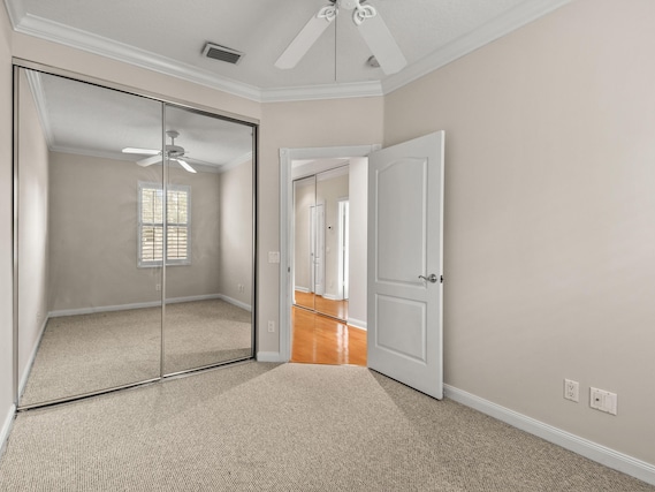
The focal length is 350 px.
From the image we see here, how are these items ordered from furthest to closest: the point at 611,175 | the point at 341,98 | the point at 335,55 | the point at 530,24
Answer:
the point at 341,98 > the point at 335,55 > the point at 530,24 > the point at 611,175

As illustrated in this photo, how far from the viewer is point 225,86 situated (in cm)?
325

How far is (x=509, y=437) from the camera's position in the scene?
2213 mm

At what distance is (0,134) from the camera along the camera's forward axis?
6.58 ft

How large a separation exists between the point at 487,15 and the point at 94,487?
11.7ft

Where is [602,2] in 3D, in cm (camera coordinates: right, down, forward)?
(154, -136, 197)

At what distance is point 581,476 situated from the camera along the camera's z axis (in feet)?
6.08

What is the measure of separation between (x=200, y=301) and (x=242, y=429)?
1.33 meters

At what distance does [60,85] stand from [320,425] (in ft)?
9.96

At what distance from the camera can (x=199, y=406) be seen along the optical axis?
2.53 metres

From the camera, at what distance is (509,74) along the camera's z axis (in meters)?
2.40

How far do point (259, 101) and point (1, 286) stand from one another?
254 centimetres

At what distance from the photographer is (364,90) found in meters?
3.33

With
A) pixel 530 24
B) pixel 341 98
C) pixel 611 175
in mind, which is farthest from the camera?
pixel 341 98

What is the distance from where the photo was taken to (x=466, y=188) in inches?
105

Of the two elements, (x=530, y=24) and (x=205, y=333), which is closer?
(x=530, y=24)

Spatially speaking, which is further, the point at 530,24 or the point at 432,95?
the point at 432,95

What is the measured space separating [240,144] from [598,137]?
281cm

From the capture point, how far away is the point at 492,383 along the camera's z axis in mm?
2493

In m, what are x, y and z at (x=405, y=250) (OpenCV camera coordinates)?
(0.66, 0.04, 2.95)

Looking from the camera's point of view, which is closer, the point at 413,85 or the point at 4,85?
the point at 4,85

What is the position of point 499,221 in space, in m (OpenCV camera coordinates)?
(1.20, -0.17, 2.46)

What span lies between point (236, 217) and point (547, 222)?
2565 millimetres
